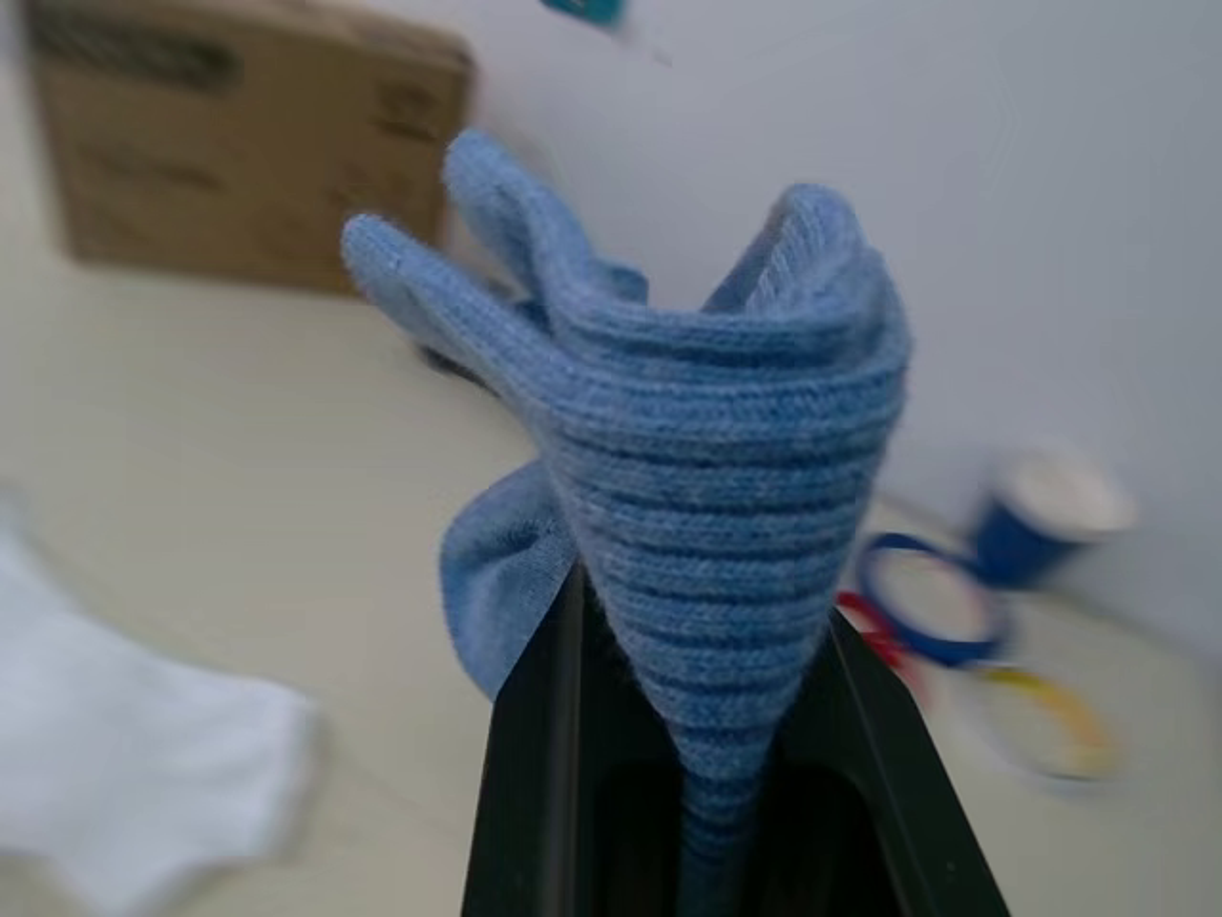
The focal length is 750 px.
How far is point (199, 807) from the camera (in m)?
0.275
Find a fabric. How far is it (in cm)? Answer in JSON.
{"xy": [711, 440], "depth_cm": 5.3}
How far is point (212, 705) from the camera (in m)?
0.302
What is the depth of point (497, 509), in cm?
11.6
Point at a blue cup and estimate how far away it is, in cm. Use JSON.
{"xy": [1054, 505], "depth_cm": 51.2}
